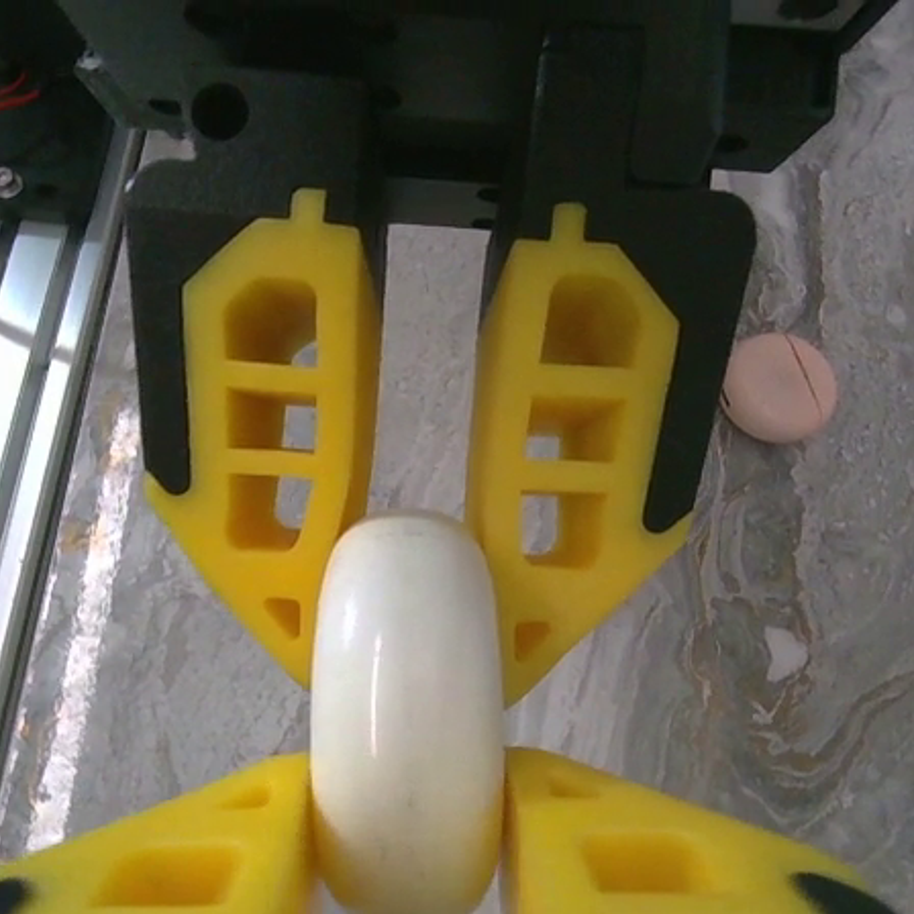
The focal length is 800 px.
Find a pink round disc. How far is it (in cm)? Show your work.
Position in the image: (778, 392)
Opposite edges: (779, 333), (779, 441)
Span in the image = 441 - 333 = 108 px
Physical span ≈ 4.8 cm
Distance from the camera = focal length × physical span / span in the image = 800 × 4.8 / 108 = 35.6 cm
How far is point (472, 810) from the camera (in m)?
0.078
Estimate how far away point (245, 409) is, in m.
0.096
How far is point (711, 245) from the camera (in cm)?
8.5
